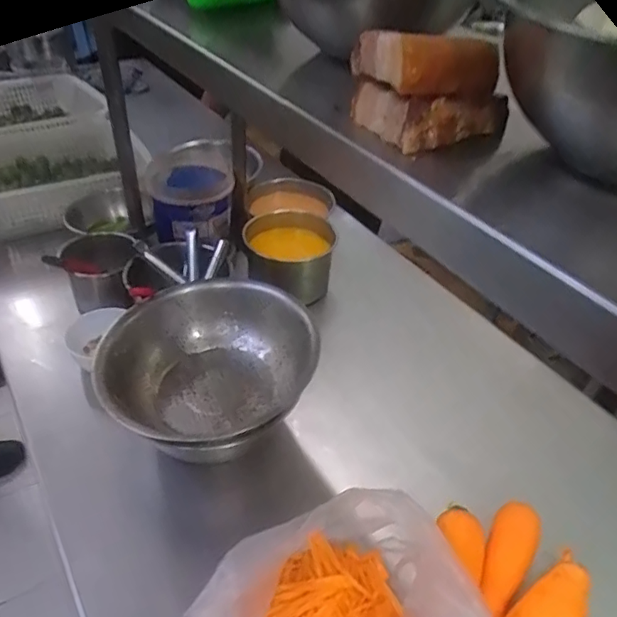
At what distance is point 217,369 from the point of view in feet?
2.431

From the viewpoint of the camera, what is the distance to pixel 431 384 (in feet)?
2.572

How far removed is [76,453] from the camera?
90.5cm

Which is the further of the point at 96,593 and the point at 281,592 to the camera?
the point at 96,593

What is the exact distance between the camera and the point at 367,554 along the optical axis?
22.80 inches

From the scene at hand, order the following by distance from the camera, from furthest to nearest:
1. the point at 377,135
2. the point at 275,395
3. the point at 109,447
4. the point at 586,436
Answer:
the point at 109,447 > the point at 586,436 > the point at 275,395 > the point at 377,135

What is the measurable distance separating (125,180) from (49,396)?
0.394 m

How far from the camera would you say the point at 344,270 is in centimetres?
100.3

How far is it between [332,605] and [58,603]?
3.718 feet

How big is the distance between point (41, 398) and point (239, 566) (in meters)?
0.526

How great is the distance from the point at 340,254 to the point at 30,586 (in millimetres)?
1162

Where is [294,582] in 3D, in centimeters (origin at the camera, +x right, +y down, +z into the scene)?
(-1.3, 26.6, 53.2)

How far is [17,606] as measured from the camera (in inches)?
53.26

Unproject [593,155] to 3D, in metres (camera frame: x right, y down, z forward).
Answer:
(0.136, -0.073, 0.262)

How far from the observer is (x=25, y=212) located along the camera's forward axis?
1.036m

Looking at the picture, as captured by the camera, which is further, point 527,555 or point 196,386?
point 196,386

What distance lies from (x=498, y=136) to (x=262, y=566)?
16.10 inches

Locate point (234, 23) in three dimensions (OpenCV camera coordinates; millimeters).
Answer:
(-75, -291, 558)

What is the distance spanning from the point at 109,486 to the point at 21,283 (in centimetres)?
48.1

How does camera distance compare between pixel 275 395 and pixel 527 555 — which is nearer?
pixel 527 555

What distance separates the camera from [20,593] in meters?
1.369

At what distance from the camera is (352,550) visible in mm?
577

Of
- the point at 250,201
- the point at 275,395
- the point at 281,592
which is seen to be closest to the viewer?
the point at 281,592
